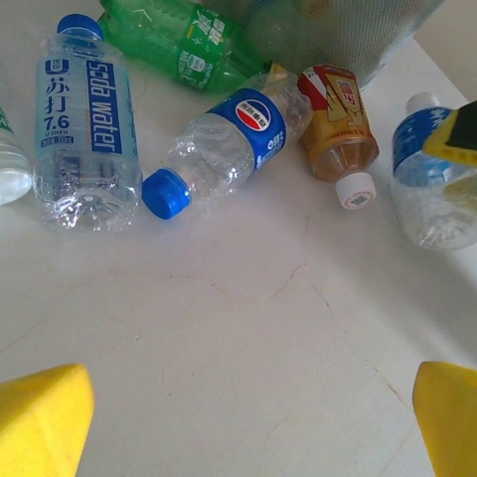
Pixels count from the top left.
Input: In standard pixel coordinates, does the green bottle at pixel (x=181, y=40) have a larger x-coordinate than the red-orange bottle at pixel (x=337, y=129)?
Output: no
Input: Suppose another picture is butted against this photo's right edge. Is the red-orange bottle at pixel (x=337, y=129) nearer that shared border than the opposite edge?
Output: yes
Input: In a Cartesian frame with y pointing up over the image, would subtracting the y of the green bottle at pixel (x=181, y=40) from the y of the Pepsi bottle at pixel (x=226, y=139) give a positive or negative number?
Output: negative
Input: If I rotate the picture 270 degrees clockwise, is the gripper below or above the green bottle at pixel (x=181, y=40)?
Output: above
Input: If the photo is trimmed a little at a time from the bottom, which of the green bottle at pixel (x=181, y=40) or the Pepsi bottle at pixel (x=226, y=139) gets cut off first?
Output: the Pepsi bottle
